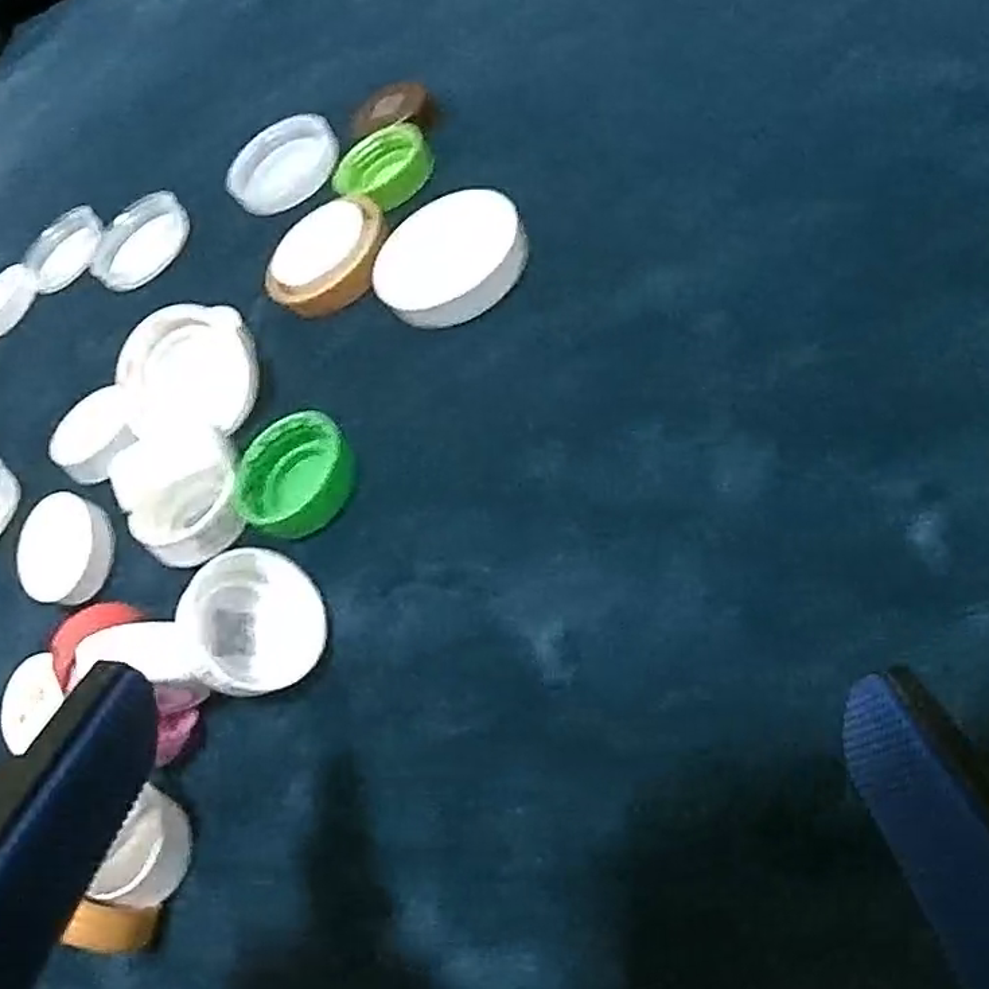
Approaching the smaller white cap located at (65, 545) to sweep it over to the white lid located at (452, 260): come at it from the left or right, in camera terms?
left
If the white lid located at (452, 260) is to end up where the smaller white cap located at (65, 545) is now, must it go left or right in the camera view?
left
